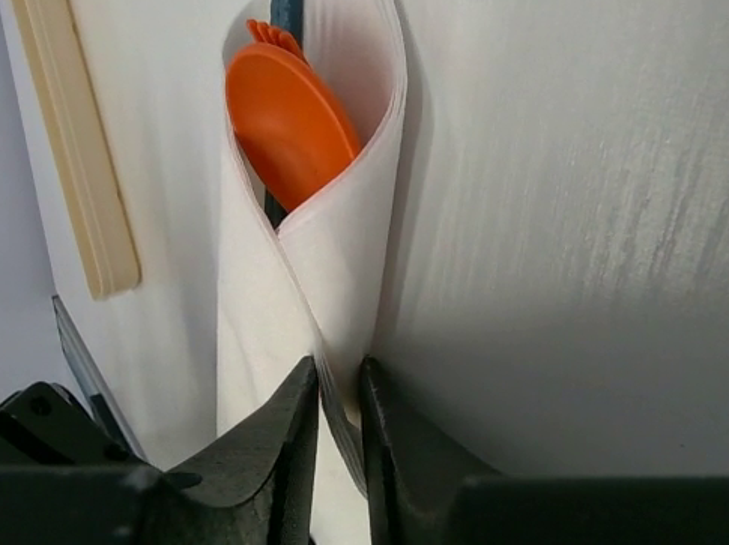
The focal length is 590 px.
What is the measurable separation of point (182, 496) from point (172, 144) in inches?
8.73

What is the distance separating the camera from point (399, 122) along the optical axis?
0.116 meters

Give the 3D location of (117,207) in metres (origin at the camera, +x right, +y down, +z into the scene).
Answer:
(-0.135, -0.035, 0.320)

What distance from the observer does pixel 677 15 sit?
0.251ft

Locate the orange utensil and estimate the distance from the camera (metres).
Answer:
(290,117), 0.128 metres

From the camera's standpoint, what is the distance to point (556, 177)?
0.095 m

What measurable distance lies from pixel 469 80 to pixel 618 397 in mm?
59

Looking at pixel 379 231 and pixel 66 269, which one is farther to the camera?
pixel 66 269

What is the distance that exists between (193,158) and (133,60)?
0.071m

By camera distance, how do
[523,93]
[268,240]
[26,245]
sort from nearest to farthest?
[523,93] < [268,240] < [26,245]

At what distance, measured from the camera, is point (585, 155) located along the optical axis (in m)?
0.091

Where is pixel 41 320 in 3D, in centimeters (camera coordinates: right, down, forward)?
(-39.9, 5.9, 70.9)

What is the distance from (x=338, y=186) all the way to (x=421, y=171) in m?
0.018

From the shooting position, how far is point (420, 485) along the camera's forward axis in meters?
0.073

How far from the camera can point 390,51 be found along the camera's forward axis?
0.388 ft

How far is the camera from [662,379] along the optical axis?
0.087 m

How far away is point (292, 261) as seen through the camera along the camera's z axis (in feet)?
0.432

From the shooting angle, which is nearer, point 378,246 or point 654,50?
point 654,50

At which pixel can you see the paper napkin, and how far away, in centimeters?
[317,266], 12.7 centimeters
